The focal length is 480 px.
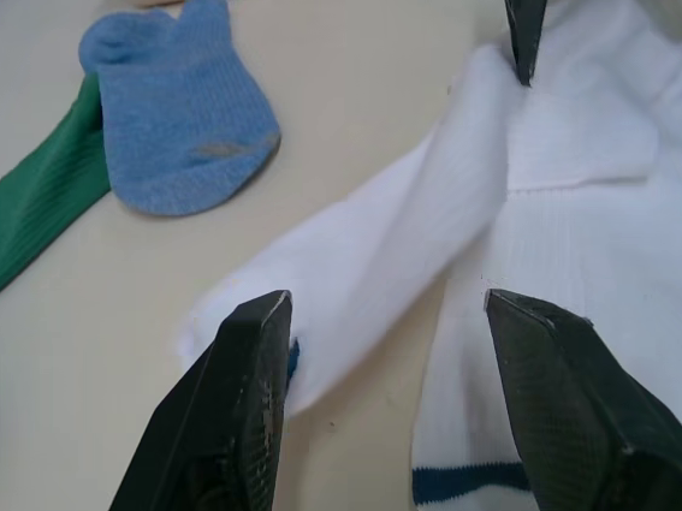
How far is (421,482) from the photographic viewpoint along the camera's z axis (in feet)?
0.398

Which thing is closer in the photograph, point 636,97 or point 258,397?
point 258,397

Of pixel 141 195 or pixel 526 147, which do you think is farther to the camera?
pixel 141 195

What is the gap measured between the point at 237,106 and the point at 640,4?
0.669ft

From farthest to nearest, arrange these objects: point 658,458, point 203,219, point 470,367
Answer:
point 203,219, point 470,367, point 658,458

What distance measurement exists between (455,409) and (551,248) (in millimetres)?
55

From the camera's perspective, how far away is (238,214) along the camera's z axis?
0.205m

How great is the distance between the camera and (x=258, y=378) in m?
0.070

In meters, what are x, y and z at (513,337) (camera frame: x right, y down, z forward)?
(0.032, 0.015, 0.087)

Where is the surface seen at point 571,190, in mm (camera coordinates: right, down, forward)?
(72, -20, 147)

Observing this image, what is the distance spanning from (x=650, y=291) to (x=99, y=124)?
0.254 metres

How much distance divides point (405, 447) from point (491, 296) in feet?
0.177

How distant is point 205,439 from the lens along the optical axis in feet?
0.192

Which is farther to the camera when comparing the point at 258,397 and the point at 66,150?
the point at 66,150

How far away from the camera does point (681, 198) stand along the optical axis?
0.148 meters

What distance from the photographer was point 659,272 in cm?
13.6

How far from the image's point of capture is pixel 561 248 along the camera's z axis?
140mm

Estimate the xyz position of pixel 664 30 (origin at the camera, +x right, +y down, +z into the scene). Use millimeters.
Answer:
(146, -101, 211)

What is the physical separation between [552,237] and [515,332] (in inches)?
2.57

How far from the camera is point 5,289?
0.212 meters

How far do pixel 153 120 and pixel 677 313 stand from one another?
23.0cm

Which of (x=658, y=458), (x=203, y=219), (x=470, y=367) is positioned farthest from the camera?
(x=203, y=219)

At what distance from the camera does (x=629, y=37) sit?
0.194 metres
